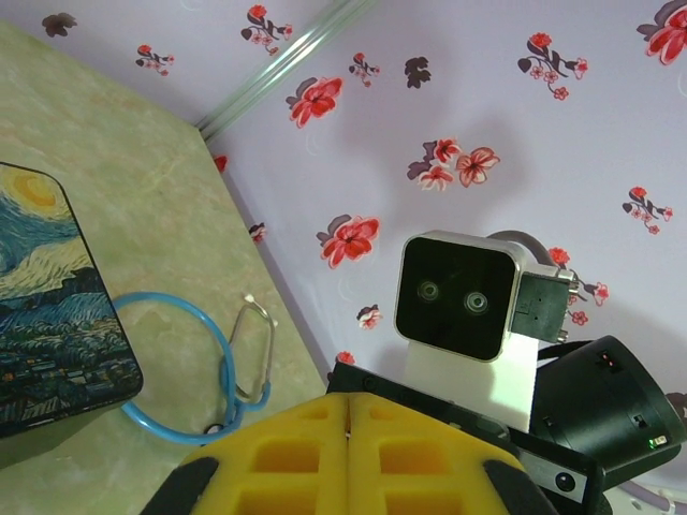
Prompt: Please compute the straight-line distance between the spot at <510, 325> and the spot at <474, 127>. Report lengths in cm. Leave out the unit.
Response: 60.2

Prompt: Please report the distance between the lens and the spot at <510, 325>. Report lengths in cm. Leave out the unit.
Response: 14.9

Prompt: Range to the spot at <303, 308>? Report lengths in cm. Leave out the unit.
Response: 76.3

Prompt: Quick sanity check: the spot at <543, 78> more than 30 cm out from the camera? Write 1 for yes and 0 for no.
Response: 1

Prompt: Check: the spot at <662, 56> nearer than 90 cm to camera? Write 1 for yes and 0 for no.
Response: 1

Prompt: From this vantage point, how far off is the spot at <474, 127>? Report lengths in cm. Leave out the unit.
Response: 68.1

